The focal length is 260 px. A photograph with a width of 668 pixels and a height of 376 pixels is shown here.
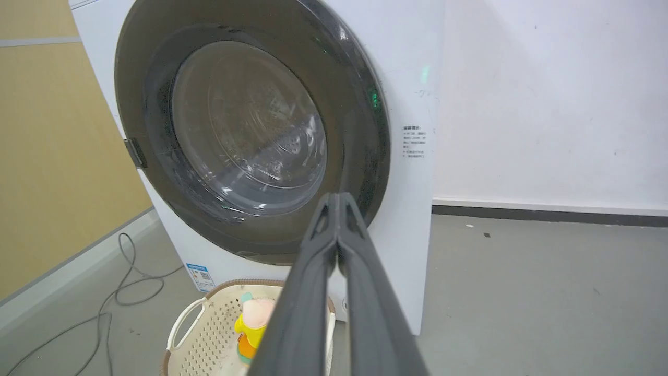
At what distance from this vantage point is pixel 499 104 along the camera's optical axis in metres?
0.73

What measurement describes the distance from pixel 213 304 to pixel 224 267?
0.09m

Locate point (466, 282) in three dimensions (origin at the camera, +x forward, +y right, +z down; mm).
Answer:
(686, 363, 260)

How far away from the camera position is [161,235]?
1.06m

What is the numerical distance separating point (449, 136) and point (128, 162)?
1.22m

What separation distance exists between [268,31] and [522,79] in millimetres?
719

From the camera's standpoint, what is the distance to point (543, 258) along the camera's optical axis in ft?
2.36

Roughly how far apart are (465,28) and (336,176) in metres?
0.61

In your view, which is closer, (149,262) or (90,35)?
(90,35)

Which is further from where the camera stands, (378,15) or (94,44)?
(94,44)

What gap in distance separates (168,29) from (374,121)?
313 mm

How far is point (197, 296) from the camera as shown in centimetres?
74.8

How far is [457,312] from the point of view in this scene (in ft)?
2.02

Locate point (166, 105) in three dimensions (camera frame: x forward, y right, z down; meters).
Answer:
(0.445, -0.295, -0.145)

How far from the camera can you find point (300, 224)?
0.47 metres

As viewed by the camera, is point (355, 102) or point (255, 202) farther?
point (255, 202)

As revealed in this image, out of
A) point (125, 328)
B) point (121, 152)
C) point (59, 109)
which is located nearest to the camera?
point (125, 328)

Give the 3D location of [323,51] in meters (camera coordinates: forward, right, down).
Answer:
(0.290, -0.010, -0.155)

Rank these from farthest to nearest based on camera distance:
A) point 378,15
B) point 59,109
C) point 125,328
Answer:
point 59,109 → point 125,328 → point 378,15

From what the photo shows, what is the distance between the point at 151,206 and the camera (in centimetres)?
111.8

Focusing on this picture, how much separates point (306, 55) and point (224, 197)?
0.34 metres

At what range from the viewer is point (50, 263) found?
0.81m

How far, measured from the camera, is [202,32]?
1.127ft
